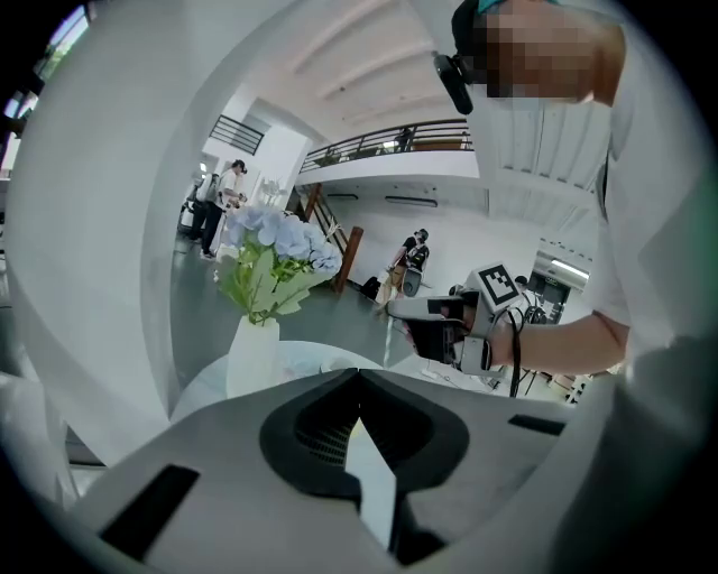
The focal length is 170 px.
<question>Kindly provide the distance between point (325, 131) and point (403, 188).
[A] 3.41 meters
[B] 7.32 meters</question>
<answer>A</answer>
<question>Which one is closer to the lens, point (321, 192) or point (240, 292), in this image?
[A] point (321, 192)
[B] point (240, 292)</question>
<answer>B</answer>
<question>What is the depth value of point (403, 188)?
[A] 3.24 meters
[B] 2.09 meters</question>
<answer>A</answer>
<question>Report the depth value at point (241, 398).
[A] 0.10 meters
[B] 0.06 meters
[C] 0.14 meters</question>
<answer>B</answer>
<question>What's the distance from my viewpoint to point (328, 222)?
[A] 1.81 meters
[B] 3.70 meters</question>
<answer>B</answer>
